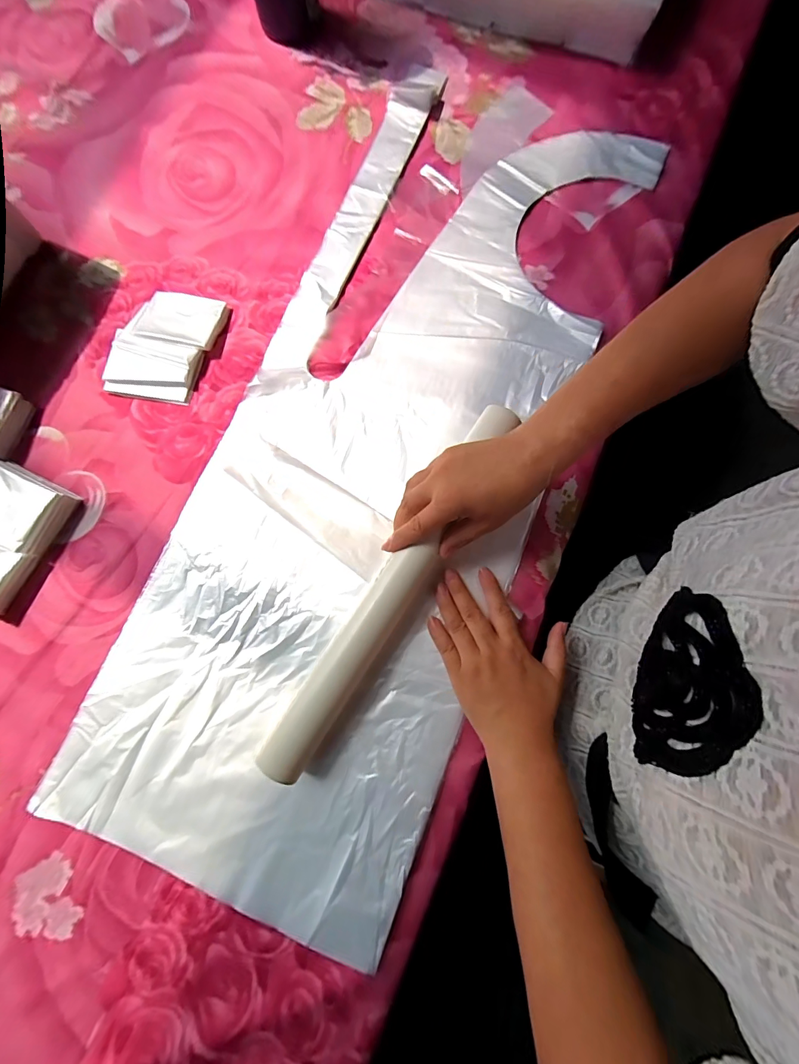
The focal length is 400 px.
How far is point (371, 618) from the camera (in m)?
0.320
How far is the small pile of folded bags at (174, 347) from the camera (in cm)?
41.0
